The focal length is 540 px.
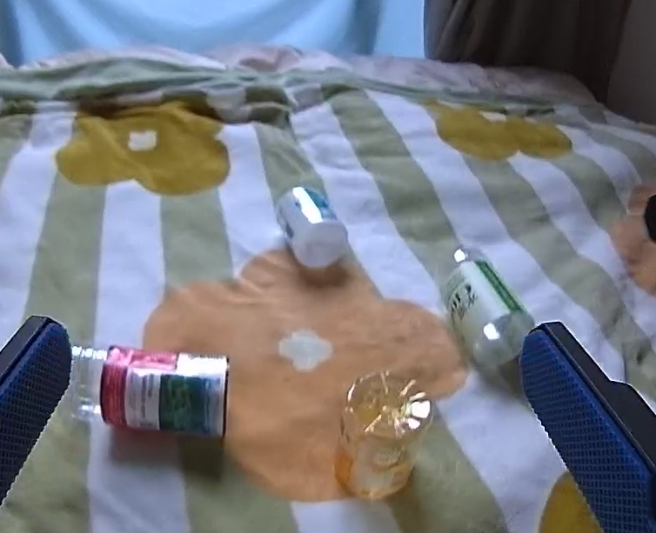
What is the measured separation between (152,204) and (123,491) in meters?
0.38

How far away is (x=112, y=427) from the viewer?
350mm

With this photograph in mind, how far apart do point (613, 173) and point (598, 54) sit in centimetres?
66.9

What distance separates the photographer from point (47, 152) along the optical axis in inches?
25.34

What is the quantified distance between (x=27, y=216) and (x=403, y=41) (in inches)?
39.47

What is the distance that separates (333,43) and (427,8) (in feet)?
0.79

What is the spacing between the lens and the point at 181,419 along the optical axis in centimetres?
33.3

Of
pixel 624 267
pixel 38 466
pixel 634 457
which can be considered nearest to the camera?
pixel 634 457

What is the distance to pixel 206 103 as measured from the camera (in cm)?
76.9

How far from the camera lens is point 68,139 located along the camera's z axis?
67.4cm

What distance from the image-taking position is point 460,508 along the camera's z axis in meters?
0.34

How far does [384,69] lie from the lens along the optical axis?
3.416 ft

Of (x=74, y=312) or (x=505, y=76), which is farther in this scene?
(x=505, y=76)

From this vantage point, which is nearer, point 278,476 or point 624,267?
point 278,476

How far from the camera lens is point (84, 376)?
0.35 m

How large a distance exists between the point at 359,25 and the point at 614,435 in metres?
1.26

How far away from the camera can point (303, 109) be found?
0.81 m

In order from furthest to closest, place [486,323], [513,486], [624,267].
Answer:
[624,267] > [486,323] > [513,486]

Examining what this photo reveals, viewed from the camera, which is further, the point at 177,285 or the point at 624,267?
the point at 624,267

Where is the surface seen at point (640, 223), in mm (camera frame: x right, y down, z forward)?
(445, -46, 673)

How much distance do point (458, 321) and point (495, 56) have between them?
97.8 cm

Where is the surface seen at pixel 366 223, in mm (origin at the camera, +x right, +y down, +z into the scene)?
(45, -50, 622)

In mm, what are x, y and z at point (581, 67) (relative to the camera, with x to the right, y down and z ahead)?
(671, -493, 1223)
